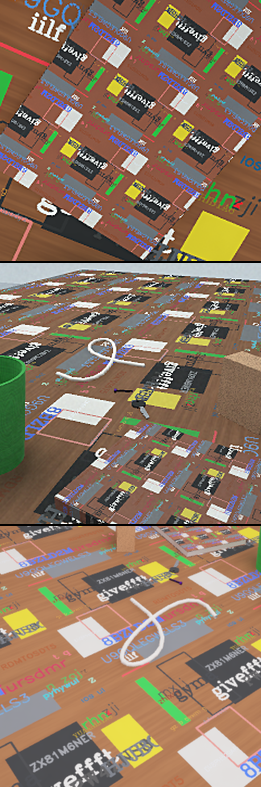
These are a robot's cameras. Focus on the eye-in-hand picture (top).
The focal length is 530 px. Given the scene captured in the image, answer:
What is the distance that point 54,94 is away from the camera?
0.383 meters

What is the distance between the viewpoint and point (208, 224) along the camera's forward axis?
44.0cm

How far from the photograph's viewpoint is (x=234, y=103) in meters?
0.388

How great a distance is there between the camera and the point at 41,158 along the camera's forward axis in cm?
40.1

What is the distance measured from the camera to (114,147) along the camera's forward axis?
39.9cm
